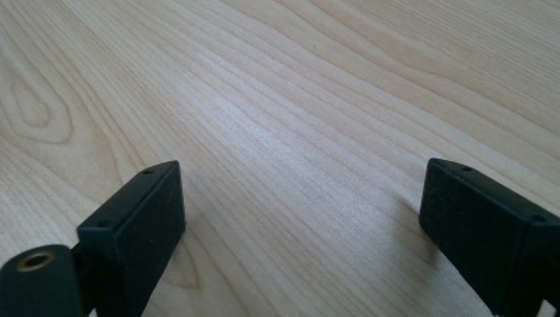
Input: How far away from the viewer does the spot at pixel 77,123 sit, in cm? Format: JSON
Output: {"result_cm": 12.0}
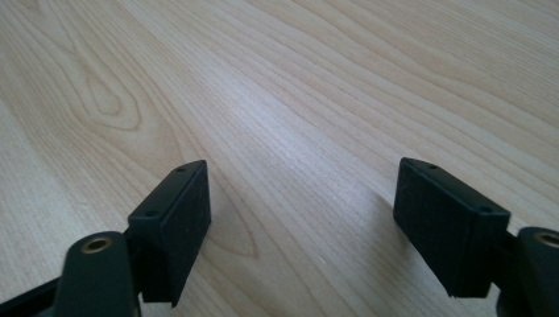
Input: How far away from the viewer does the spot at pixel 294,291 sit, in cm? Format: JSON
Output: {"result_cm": 9.4}
